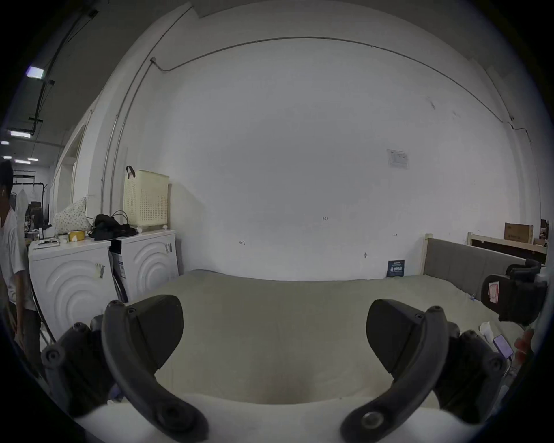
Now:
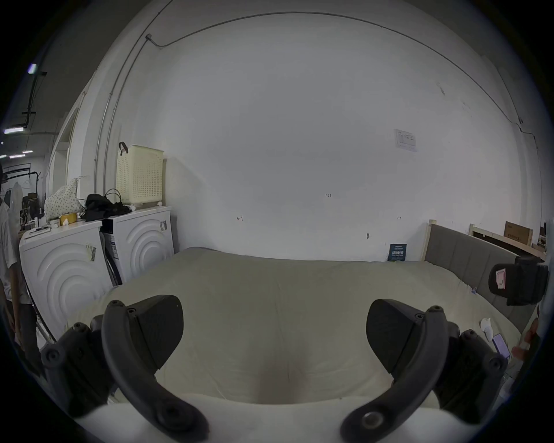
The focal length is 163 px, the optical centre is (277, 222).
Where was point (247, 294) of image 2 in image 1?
[250, 313]
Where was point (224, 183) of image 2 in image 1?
[226, 209]
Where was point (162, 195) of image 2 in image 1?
[167, 219]
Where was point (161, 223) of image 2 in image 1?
[167, 246]
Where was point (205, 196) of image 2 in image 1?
[208, 221]
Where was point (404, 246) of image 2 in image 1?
[402, 261]
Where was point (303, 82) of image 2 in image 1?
[298, 109]
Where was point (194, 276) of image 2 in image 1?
[199, 297]
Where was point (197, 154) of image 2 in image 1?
[201, 181]
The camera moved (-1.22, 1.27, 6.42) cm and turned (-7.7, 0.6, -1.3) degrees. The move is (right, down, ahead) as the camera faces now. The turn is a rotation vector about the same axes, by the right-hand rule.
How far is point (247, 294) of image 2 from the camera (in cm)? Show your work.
In image 1: (250, 313)
Lens distortion: too large to triangulate
Depth: about 69.1 cm
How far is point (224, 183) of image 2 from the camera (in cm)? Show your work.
In image 1: (226, 209)
Lens distortion: small
Without the rotation = (226, 209) rotated by (7.7, -0.6, 1.3) degrees = (224, 185)
Disparity in y = 185 - 183 = 2 px, too small to triangulate
Depth: about 118.2 cm
